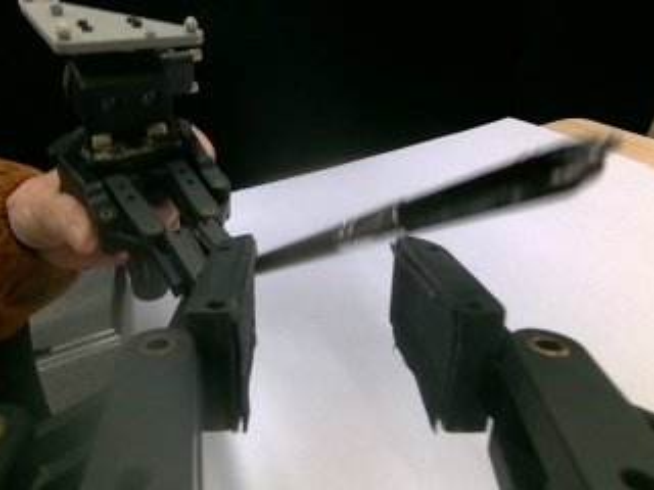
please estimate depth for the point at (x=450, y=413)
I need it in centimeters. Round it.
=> 8
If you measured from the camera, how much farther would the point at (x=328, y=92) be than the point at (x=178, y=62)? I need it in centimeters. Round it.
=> 66
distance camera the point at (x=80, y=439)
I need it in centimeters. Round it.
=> 6
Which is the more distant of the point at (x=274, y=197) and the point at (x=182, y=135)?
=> point at (x=274, y=197)
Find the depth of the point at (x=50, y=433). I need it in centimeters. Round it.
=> 6
